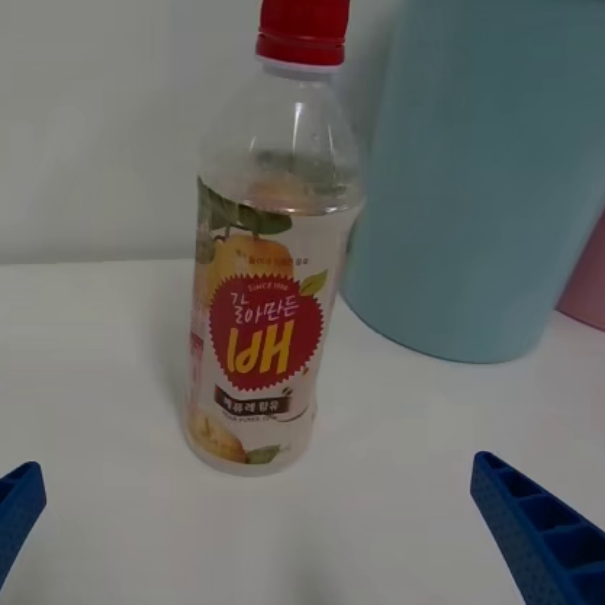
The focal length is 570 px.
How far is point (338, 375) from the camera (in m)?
0.360
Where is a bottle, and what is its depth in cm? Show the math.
Location: (270, 254)
Opposite edges: (196, 226), (348, 234)
Size in pixels = √((348 - 196)² + (234 - 226)²) = 152 px
True size ≈ 6.1 cm
Distance = focal length · true size / size in pixels = 570 · 6.1 / 152 = 22.9 cm
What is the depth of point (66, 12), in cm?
35.2
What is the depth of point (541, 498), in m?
0.128
